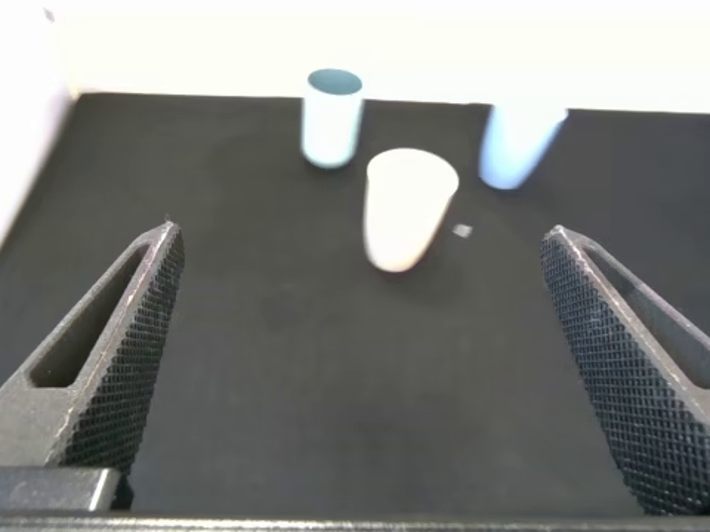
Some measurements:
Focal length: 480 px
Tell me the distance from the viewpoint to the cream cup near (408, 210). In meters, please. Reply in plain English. From the lens, the cream cup near (408, 210) is about 0.415 m away.
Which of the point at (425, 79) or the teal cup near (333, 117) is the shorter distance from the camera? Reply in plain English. From the camera's viewpoint, the closer of the point at (425, 79) and the teal cup near (333, 117) is the teal cup near (333, 117).
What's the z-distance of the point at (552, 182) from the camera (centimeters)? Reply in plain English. From where the picture was taken, the point at (552, 182) is about 62.9 cm away.
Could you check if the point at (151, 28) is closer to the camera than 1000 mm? Yes.
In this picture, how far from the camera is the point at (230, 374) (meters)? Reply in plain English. Seen from the camera, the point at (230, 374) lies at a depth of 0.384 m.
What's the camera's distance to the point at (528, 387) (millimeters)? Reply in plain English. The camera is separated from the point at (528, 387) by 414 mm.
